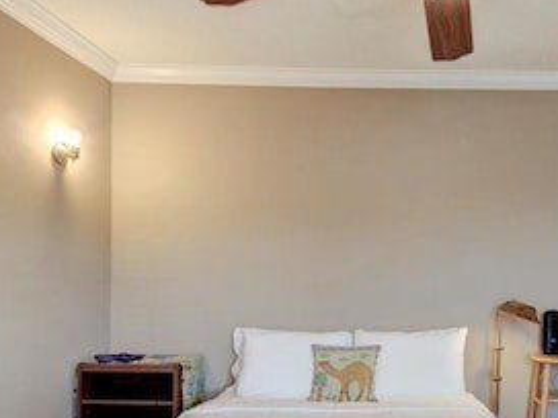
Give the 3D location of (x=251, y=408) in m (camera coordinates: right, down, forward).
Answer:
(-0.12, 0.97, 2.86)

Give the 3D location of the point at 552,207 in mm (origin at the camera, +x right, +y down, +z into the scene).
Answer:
(1673, -15, 3376)

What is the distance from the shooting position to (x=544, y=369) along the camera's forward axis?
2999 millimetres

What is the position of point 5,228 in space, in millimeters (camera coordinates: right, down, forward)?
(-1167, 107, 2964)

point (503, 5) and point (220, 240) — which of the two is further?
point (220, 240)

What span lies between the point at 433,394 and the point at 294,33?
200 cm

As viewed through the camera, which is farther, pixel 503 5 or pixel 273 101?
pixel 273 101

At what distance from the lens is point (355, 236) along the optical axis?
11.8 feet

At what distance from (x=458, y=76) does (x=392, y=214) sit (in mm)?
912

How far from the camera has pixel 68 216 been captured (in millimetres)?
3450

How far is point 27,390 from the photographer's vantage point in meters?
3.05

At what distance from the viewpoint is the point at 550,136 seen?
11.2ft

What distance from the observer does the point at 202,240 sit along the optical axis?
3.76 metres

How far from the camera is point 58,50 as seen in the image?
11.2ft

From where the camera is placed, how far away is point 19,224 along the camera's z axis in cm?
307

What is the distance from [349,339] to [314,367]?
28 centimetres

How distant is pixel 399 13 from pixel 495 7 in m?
0.44

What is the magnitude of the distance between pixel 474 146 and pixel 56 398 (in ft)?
8.83

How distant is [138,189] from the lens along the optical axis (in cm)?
386

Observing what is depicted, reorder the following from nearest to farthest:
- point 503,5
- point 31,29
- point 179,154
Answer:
1. point 503,5
2. point 31,29
3. point 179,154

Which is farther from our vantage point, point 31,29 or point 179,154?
point 179,154

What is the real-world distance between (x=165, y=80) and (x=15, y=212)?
1.26 m

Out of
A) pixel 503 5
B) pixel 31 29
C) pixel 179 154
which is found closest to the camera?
pixel 503 5
